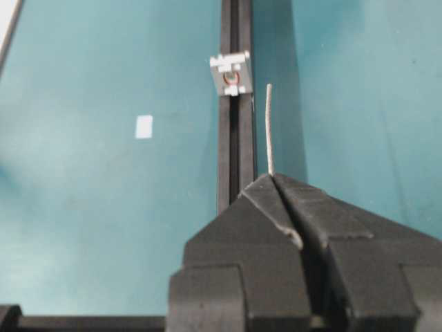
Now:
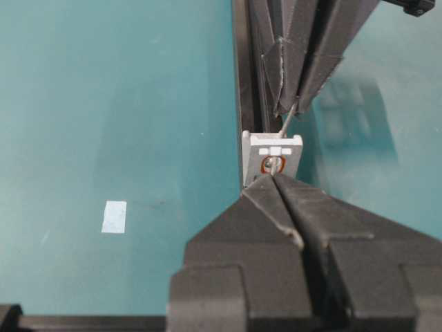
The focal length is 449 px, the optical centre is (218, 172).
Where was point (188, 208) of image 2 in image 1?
[194, 116]
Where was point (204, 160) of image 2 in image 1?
[206, 80]
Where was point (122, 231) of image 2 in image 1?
[150, 136]
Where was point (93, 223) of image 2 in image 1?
[129, 132]
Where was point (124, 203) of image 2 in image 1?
[151, 116]
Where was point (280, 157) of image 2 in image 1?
[234, 72]
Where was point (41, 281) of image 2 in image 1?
[98, 172]
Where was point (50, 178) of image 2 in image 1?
[100, 105]
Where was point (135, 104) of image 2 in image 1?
[156, 42]
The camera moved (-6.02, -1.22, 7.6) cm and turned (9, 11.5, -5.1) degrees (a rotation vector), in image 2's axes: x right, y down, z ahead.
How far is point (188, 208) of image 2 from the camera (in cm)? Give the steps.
In image 1: (194, 116)
Lens distortion: small
Without the rotation = (194, 116) rotated by (-9, -11.5, 5.1) degrees = (104, 180)
Shift in x = 104 - 188 = -84 px
Pixels from centre = 104 - 218 = -114 px
Depth = (focal length * move right - pixels from centre * move ahead) / shift = (449 * (-6.02) - (-114) * 7.6) / (-84) = (-2702.98 - (-866.4)) / (-84) = -1836.58 / (-84) = 21.9 cm
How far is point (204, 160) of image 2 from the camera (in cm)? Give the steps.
In image 1: (206, 80)
Lens distortion: small
Without the rotation = (206, 80) rotated by (-9, -11.5, 5.1) degrees = (120, 146)
Shift in x = 120 - 204 = -84 px
Pixels from centre = 120 - 218 = -98 px
Depth = (focal length * move right - pixels from centre * move ahead) / shift = (449 * (-6.02) - (-98) * 7.6) / (-84) = (-2702.98 - (-744.8)) / (-84) = -1958.18 / (-84) = 23.3 cm
